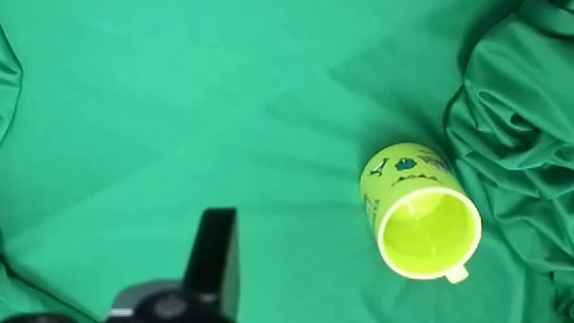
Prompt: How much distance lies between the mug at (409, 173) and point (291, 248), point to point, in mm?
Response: 155

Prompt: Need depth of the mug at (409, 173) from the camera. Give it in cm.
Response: 60.6

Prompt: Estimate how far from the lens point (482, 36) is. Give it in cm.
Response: 63.2

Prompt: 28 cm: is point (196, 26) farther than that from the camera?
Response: Yes.

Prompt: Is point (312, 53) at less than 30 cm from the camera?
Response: No.

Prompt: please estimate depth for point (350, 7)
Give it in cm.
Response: 61.1

